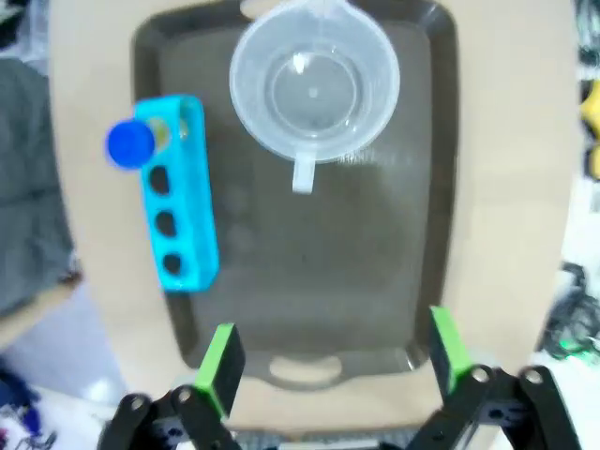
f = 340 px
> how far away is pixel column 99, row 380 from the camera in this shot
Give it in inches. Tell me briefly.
Somewhere near 65 inches.
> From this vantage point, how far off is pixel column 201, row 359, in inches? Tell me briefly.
Close to 15 inches.
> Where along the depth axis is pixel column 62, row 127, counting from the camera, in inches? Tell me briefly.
Roughly 12 inches.
